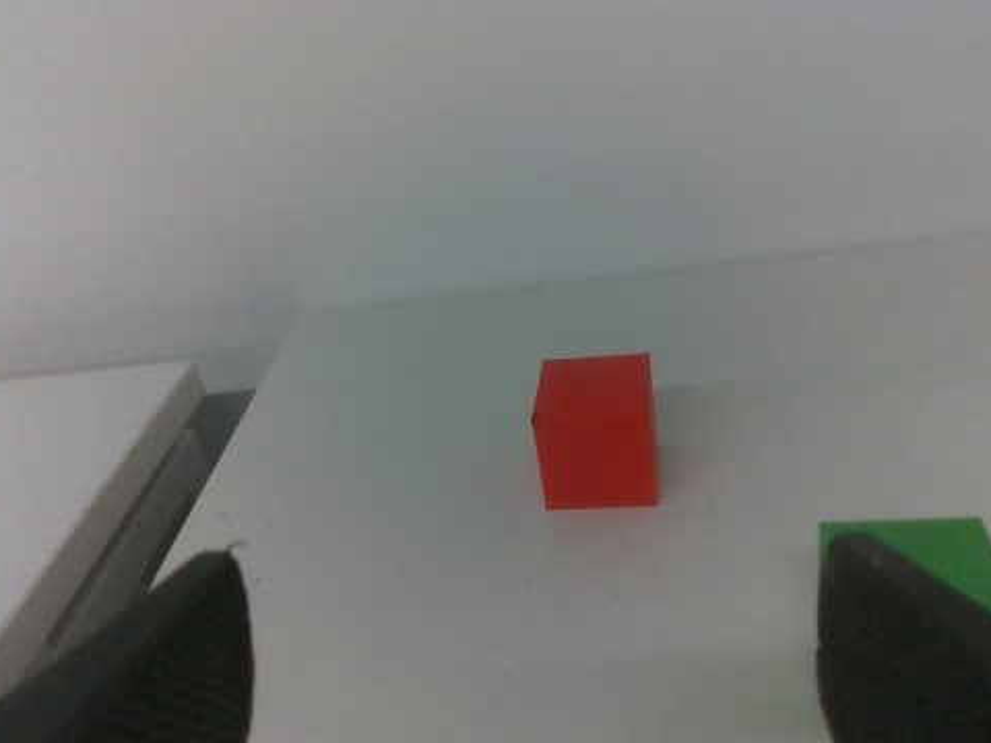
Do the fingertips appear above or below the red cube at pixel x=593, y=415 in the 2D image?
below

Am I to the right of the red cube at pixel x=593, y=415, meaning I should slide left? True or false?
false

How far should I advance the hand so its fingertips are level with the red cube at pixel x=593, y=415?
roughly 0.252 m

